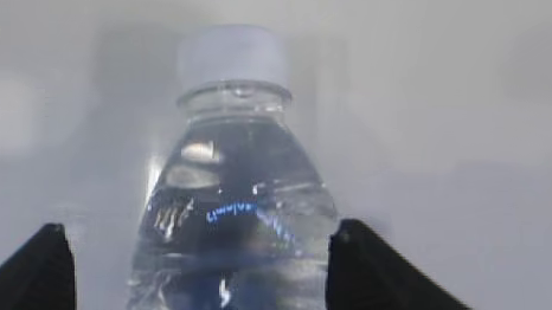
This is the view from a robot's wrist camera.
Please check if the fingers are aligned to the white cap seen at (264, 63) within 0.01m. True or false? false
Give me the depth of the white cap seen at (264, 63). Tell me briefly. Close to 0.198m.
